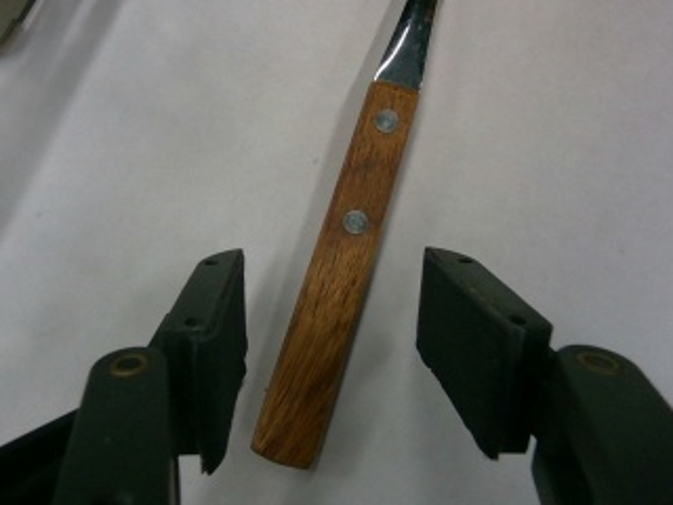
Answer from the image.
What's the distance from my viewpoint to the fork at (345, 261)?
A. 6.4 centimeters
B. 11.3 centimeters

B

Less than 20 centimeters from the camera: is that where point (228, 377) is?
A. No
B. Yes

B

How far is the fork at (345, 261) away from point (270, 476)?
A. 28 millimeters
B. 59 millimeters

B

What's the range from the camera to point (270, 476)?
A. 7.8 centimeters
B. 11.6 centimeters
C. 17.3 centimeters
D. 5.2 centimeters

B

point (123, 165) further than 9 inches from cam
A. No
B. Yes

A

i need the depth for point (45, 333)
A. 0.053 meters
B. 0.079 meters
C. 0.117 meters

C

